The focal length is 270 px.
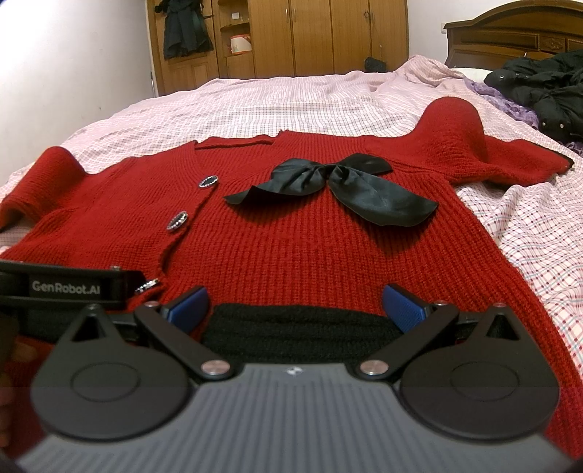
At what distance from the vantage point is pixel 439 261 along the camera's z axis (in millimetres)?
141

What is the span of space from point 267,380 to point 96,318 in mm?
61

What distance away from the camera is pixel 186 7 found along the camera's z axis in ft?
7.072

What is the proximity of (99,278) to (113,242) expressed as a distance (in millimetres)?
88

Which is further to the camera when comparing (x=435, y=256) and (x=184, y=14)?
(x=184, y=14)

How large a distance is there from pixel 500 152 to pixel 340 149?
0.679ft

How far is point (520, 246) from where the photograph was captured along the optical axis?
0.445ft

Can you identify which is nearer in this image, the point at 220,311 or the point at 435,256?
the point at 220,311

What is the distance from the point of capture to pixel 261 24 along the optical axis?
6.726 ft

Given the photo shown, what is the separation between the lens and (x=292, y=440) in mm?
37

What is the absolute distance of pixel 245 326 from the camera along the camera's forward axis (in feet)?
0.366

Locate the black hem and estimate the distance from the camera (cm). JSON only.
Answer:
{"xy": [299, 327], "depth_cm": 11.1}

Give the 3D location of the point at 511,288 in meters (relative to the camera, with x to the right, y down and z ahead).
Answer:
(0.111, 0.031, 0.106)

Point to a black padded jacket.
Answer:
(547, 87)

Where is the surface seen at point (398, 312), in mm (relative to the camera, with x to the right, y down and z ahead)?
(44, 37, 108)

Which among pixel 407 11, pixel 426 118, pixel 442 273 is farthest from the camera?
pixel 407 11

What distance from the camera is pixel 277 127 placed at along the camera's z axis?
1.344 ft

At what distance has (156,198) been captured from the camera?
0.819 feet

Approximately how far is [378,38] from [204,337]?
2847mm

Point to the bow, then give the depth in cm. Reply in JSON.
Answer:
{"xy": [335, 185], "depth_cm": 21.4}

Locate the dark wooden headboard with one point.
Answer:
(510, 32)
